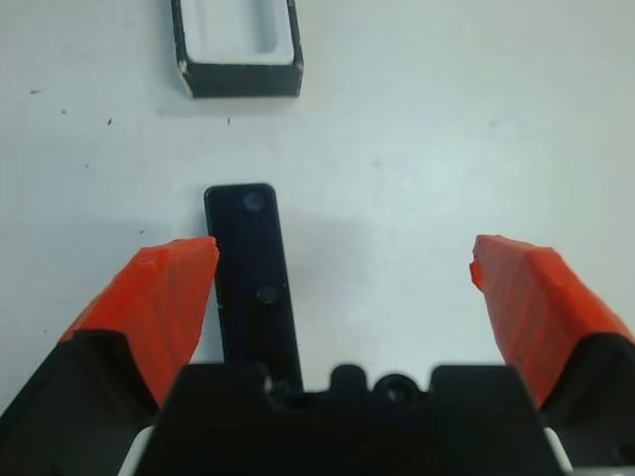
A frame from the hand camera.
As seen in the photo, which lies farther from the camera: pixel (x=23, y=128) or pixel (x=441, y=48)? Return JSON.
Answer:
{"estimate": "pixel (x=441, y=48)"}
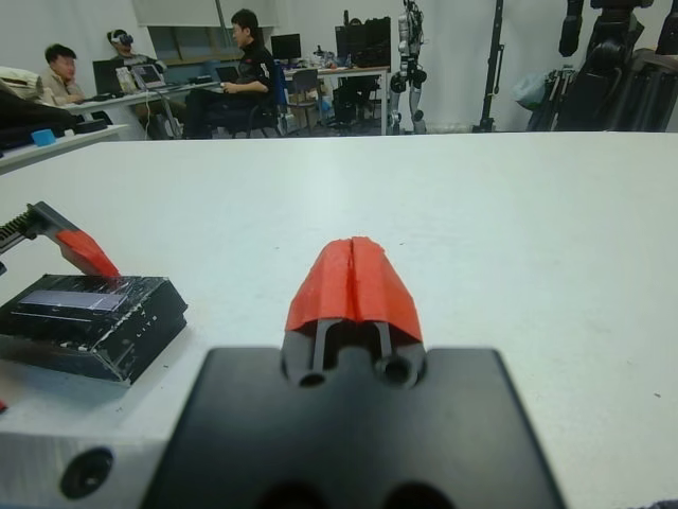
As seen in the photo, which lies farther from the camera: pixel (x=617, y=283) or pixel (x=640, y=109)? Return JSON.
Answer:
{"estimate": "pixel (x=640, y=109)"}
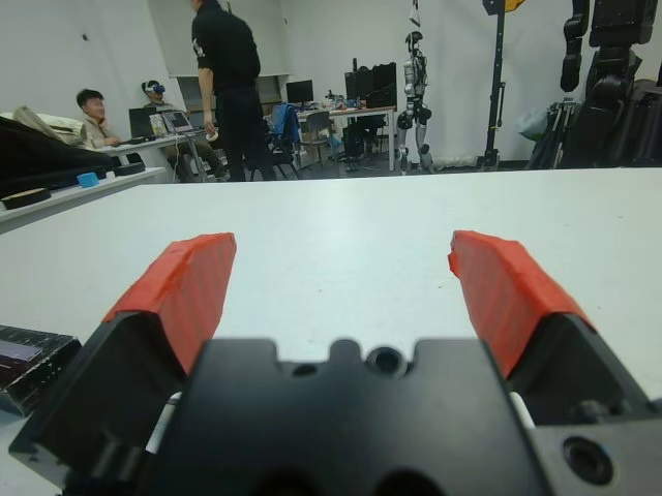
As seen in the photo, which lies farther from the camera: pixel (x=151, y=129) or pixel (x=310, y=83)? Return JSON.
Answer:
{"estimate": "pixel (x=310, y=83)"}
